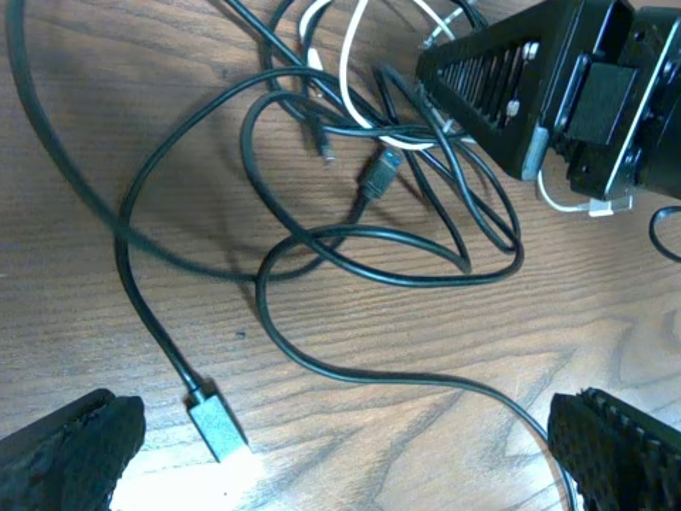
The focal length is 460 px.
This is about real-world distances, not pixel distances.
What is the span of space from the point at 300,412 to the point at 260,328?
4.5 centimetres

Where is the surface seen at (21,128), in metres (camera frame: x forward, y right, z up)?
(0.185, -0.128, 0.051)

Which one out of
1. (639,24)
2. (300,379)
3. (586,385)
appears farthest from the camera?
(586,385)

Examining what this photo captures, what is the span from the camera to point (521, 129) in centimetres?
16.8

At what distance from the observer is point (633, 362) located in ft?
1.213

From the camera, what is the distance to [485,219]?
31.2cm

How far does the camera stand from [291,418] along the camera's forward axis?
0.220m

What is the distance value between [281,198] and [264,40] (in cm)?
8.8

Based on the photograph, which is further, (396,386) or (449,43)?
(396,386)

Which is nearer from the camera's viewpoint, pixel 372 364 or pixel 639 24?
pixel 639 24

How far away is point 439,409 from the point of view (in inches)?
10.38

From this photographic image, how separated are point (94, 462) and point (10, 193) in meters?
0.140

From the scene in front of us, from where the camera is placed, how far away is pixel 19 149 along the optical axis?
0.183m

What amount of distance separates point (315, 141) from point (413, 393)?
150 mm

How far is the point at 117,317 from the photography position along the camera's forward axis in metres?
0.190

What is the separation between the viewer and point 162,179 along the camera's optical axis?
20.9 centimetres

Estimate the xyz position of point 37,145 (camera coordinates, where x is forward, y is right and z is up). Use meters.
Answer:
(0.187, -0.122, 0.044)

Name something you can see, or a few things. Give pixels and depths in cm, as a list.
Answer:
- silver plug [220, 425]: 20.1 cm
